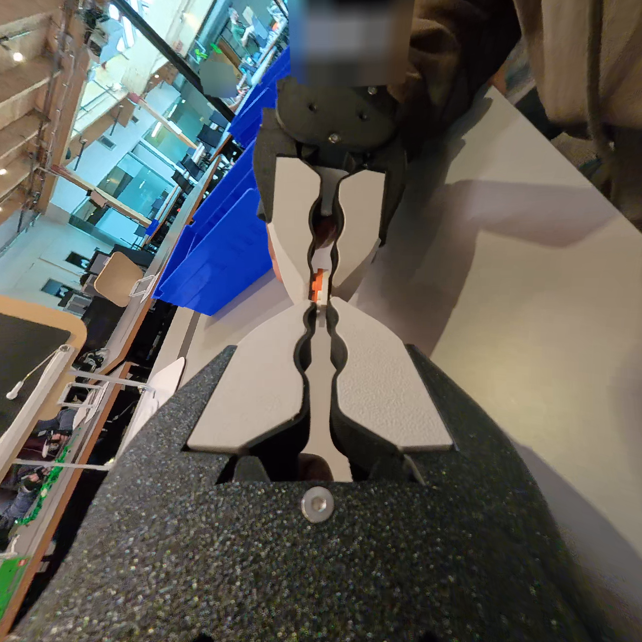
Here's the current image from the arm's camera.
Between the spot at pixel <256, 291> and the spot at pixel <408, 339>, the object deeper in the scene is the spot at pixel <256, 291>.
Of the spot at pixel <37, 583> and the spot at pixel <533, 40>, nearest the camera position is the spot at pixel <533, 40>.
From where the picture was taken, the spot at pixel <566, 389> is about 129 millimetres away.
